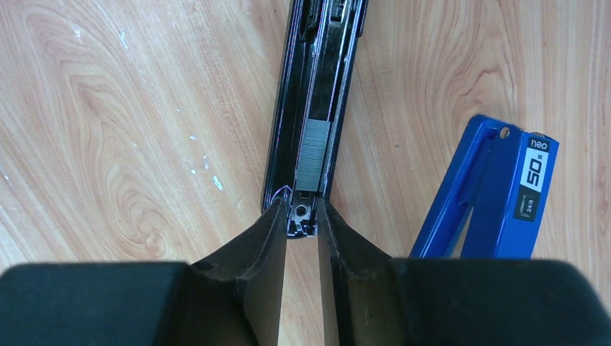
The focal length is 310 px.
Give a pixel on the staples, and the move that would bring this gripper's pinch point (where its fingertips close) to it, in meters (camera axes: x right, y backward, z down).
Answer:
(315, 155), offset (0.012, -0.004, -0.026)

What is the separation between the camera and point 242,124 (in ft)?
0.516

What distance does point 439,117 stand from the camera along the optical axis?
0.171 metres

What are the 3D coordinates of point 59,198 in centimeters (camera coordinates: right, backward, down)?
(-12.4, -15.6, 1.4)

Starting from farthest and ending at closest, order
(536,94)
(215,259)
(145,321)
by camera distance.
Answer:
1. (536,94)
2. (215,259)
3. (145,321)

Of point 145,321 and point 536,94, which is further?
point 536,94

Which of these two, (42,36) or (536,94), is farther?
(536,94)

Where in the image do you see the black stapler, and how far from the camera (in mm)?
(317,72), 141 mm

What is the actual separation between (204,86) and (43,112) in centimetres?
7.5

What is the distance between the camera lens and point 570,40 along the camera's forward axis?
0.548ft

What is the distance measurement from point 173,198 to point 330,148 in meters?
0.087

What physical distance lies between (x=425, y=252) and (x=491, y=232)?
4.6cm

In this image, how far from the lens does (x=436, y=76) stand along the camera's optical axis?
16.3cm

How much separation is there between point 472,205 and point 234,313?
0.542ft

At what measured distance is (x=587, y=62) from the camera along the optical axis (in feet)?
0.565

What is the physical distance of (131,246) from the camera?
0.557 feet

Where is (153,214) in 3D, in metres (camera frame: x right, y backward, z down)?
(-0.080, -0.166, 0.023)

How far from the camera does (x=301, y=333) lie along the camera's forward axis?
8.10 inches

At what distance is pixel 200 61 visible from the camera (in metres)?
0.145
